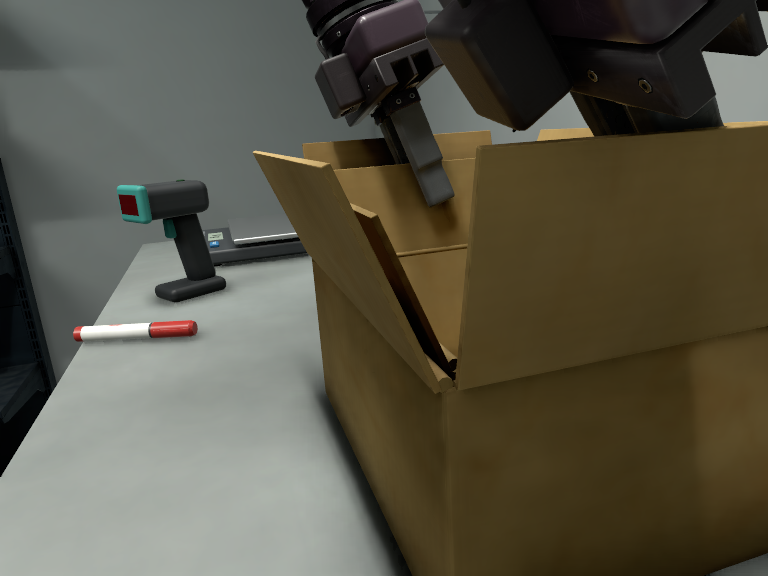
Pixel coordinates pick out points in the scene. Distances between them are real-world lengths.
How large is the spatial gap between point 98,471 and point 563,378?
31.9cm

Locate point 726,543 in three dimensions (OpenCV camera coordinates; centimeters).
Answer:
(15.7, 11.7, 25.2)

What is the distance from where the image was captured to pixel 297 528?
0.302 meters

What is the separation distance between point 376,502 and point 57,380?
1792 millimetres

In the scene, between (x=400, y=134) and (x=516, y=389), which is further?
(x=400, y=134)

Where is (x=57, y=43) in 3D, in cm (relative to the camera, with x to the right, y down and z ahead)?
(-91.7, -68.7, 155.0)

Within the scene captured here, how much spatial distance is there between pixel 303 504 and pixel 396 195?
0.226 m

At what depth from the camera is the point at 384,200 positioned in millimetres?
416

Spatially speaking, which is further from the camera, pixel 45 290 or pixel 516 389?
pixel 45 290

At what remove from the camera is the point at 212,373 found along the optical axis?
513 millimetres

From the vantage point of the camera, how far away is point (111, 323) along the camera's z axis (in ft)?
2.229

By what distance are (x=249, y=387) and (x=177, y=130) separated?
4.725ft

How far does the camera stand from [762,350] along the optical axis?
22.8 cm

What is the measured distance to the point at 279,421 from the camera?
0.418m

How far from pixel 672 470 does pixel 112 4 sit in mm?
1832

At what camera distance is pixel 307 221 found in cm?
28.3

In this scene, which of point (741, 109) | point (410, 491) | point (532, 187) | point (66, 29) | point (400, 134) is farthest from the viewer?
point (66, 29)

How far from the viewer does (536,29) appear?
0.494 feet

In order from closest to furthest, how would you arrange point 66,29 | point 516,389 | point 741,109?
point 516,389 → point 741,109 → point 66,29

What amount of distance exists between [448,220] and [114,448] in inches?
11.73

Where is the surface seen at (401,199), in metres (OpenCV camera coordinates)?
(0.013, -0.067, 0.420)

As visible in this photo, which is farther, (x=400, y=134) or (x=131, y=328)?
(x=131, y=328)

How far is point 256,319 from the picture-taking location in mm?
658
